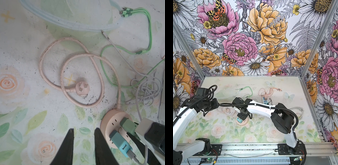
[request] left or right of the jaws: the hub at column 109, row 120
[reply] Right, I think.
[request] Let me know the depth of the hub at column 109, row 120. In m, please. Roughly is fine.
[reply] I'd estimate 0.26 m.
